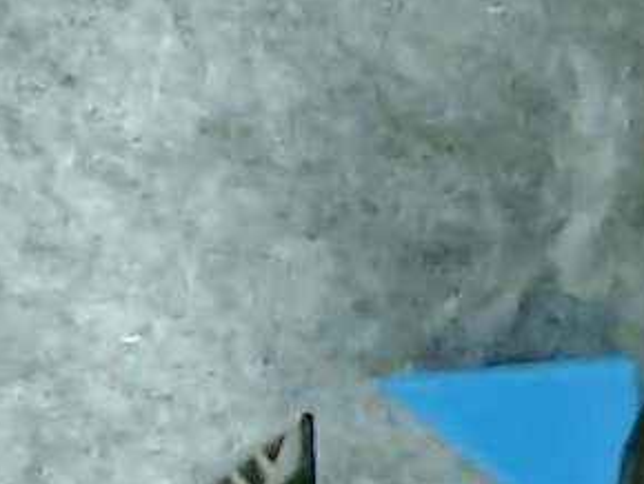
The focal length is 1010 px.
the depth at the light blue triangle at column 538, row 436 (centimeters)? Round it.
13 cm, roughly.
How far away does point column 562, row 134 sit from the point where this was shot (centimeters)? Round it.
The camera is 13 cm from point column 562, row 134.
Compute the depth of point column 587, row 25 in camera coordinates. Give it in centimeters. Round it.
That's 13 cm.
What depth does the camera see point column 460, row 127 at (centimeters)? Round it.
Looks like 13 cm.
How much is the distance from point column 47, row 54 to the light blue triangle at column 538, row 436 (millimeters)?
It's about 79 mm.
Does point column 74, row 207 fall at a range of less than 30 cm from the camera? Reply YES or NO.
YES
